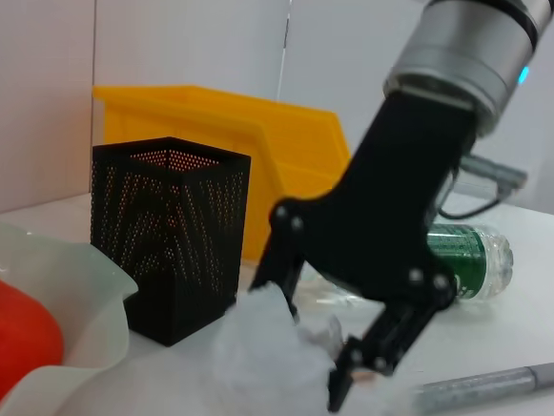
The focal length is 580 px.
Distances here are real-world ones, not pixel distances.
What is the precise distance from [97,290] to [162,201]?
6.1 cm

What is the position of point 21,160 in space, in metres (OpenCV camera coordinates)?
(-0.240, -0.044, 0.545)

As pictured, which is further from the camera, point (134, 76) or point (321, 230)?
point (134, 76)

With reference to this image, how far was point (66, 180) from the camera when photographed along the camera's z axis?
60.1 centimetres

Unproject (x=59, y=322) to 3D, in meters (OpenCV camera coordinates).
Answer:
(-0.121, 0.064, 0.324)

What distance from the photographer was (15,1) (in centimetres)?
49.7

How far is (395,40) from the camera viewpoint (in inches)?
33.71

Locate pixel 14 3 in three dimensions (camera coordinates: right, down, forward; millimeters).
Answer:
(-224, -175, 497)

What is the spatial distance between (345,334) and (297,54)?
622mm

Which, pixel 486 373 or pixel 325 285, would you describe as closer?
pixel 486 373

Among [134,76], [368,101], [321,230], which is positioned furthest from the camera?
[368,101]

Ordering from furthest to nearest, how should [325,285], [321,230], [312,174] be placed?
[312,174] → [325,285] → [321,230]

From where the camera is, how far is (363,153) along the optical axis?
0.245m

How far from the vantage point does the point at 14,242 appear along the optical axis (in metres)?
0.360

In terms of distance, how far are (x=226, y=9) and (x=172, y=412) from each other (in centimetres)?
59.7

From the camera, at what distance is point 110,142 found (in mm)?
546

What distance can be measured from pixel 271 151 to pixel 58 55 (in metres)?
0.247

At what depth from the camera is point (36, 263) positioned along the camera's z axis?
0.356 m

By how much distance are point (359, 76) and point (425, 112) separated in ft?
2.195

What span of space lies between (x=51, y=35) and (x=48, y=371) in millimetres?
411

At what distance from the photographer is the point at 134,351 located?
1.129ft

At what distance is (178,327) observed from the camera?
13.99 inches

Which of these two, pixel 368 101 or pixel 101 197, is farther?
pixel 368 101
